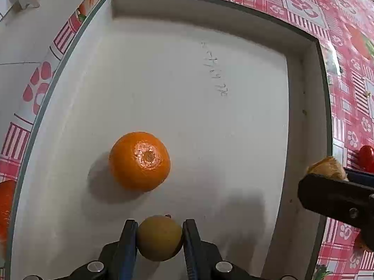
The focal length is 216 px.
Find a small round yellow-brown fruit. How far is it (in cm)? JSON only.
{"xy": [159, 237], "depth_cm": 10.5}
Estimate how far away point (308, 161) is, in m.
0.152
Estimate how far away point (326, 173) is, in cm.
8.9
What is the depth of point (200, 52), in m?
0.169
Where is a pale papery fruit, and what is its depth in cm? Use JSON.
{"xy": [324, 165], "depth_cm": 9.2}
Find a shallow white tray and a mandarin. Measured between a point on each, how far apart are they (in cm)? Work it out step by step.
Shallow white tray: at (308, 47), depth ≈ 15.2 cm
Mandarin: at (139, 161), depth ≈ 12.3 cm
Offset across the image ≈ 19.9 cm
Depth offset = 15.2 - 12.3 = 2.9 cm
Total distance = sqrt(offset across the image^2 + depth offset^2) = sqrt(19.9^2 + 2.9^2) = 20.1 cm
